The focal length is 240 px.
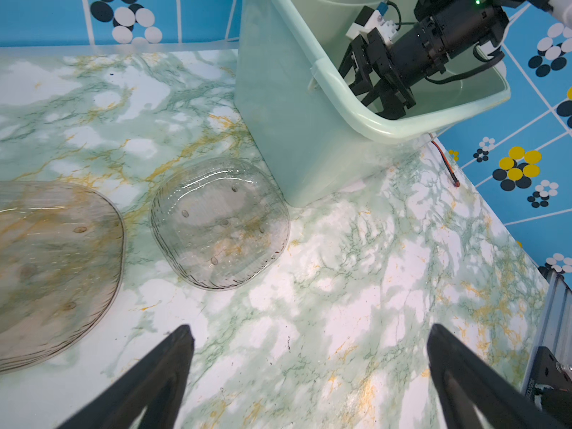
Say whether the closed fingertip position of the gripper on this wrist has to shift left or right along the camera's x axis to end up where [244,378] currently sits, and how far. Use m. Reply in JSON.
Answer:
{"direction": "left", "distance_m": 0.048}

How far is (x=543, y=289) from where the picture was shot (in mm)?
483

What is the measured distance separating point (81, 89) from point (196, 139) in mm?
138

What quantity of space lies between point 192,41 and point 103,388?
474 mm

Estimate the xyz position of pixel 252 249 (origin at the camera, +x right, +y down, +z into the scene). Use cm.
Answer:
(-4.0, 4.0, 30.4)

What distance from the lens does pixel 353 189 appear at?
0.40 meters

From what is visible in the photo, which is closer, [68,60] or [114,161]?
[114,161]

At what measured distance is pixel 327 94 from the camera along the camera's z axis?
183 millimetres

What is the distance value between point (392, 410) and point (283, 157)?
315mm

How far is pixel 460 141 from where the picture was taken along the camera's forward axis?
1.881 feet

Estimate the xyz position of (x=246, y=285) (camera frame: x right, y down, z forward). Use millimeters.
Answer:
(-44, 76, 287)

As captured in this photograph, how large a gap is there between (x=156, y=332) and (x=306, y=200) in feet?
0.70

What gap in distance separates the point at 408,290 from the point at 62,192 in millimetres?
447

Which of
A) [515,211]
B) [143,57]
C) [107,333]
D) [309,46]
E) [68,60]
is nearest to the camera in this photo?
[309,46]

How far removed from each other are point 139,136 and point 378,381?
409 millimetres

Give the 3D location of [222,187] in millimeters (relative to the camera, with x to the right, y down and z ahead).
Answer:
(-81, -34, 322)

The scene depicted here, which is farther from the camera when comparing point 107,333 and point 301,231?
point 301,231

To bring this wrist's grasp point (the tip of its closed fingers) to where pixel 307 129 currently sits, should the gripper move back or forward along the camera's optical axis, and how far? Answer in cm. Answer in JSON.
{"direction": "forward", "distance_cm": 13.6}

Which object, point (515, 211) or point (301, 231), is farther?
point (515, 211)

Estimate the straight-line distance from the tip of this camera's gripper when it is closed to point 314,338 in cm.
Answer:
21.4

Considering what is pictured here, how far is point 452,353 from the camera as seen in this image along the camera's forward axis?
0.255 ft

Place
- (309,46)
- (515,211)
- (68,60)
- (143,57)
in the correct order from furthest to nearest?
(515,211), (143,57), (68,60), (309,46)

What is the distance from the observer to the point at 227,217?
0.31 metres

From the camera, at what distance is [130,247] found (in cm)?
26.3

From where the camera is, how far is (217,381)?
0.24 metres

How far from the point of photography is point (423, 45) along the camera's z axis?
250 millimetres

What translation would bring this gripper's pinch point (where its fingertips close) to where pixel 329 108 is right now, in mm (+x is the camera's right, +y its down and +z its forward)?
(28, -129, 97)
